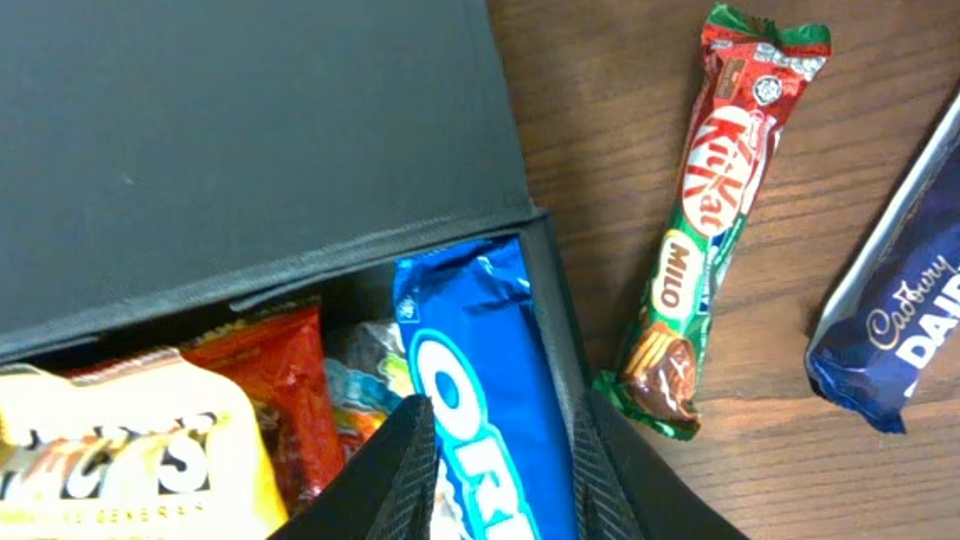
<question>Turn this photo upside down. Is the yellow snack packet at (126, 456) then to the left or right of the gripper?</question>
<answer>right</answer>
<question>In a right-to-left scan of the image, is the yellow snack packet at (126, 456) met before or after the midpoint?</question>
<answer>after</answer>
